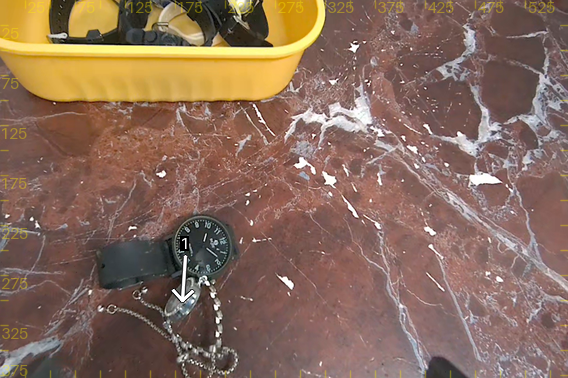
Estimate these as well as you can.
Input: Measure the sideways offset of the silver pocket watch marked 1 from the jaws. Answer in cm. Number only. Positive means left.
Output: +3.6
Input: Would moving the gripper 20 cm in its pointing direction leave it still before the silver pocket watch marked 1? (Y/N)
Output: N.
